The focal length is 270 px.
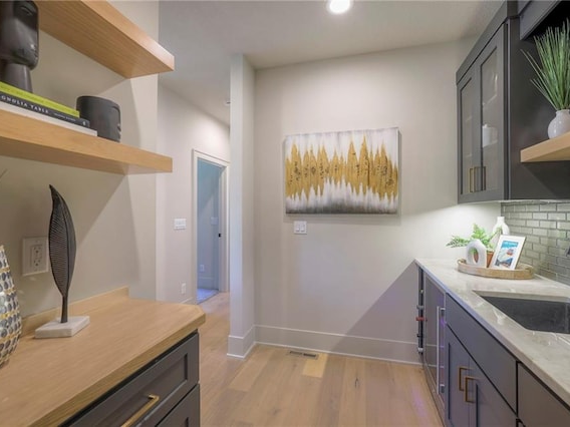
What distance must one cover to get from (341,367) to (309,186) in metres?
1.55

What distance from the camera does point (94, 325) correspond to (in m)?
0.87

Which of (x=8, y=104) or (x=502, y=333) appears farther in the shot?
(x=502, y=333)

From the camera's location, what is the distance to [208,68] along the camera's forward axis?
2.63 m

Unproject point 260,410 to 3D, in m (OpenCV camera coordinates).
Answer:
(-0.16, 1.28, 1.75)

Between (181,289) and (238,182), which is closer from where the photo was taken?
(238,182)

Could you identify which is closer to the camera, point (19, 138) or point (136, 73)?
point (19, 138)

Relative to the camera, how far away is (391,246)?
2343 millimetres

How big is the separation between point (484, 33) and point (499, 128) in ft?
2.23

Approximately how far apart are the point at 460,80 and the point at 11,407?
283cm

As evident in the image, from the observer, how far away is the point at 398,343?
232 cm

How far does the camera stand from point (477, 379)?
110cm

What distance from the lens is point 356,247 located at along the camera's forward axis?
7.94ft

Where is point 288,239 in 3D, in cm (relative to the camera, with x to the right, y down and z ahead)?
(3, 24, 258)

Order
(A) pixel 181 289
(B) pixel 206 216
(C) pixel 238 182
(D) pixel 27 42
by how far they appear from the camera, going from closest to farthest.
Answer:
(D) pixel 27 42 < (C) pixel 238 182 < (A) pixel 181 289 < (B) pixel 206 216

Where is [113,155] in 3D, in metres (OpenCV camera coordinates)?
(-0.54, -0.18, 0.84)

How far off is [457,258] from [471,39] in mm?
1754

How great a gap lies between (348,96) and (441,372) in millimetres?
2185

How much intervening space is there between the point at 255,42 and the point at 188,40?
1.78 ft

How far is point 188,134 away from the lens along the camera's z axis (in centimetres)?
340

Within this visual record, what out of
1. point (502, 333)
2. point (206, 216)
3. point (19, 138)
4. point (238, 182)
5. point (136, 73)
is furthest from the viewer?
point (206, 216)

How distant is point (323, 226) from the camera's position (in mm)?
2497

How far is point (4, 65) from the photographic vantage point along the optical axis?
71cm
